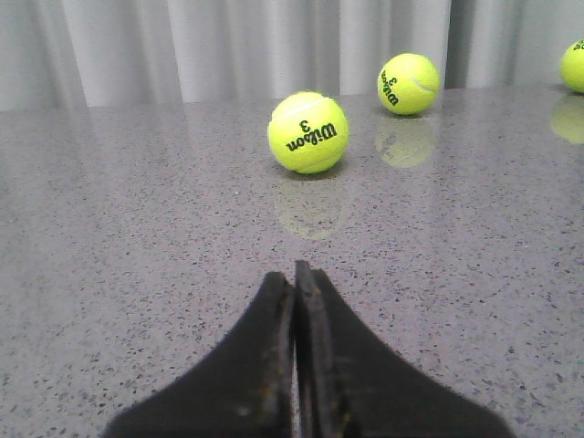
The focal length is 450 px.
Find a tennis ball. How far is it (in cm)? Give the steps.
Pixel: (308, 127)
Endpoints: (267, 132), (348, 132)
Span in the image = 348 - 267 = 81 px
True span: about 6.2 cm
Distance from the camera = focal length * true span / span in the image = 450 * 6.2 / 81 = 34.4 cm
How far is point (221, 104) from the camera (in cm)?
61.1
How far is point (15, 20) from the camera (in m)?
0.570
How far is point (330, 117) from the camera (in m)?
0.337
